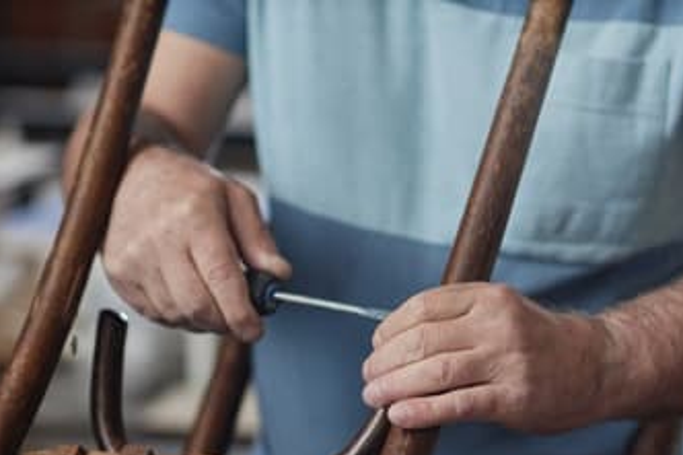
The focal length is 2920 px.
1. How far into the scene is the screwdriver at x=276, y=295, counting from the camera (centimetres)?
I'd estimate 190.1 cm.
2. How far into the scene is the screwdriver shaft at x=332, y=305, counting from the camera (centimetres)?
I'd estimate 185.1 cm.
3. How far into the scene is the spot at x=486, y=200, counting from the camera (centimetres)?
I'd estimate 178.3 cm.
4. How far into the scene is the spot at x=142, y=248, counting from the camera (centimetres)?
I'd estimate 191.2 cm.
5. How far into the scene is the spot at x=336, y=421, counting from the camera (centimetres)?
I'd estimate 216.0 cm.
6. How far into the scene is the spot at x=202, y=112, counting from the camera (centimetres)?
I'd estimate 220.6 cm.
